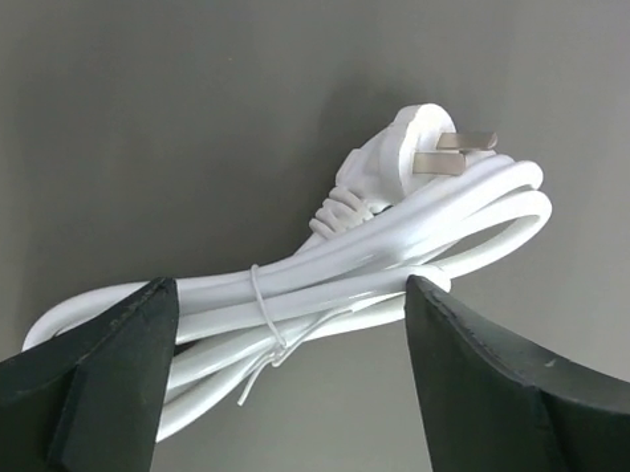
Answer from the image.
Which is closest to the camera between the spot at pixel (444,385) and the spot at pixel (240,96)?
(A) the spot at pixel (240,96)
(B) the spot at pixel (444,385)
B
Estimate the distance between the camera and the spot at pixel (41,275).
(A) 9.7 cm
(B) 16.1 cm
B
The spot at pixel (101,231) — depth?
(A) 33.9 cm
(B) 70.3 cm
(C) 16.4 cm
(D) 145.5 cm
C
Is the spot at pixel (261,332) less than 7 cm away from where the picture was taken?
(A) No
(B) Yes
A
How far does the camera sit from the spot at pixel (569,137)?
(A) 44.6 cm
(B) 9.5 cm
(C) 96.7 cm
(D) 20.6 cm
D
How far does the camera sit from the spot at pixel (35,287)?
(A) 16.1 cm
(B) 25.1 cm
A
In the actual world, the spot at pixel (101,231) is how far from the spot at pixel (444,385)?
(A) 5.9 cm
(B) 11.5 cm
B
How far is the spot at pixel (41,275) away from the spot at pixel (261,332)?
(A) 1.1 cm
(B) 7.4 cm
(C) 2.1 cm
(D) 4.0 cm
B
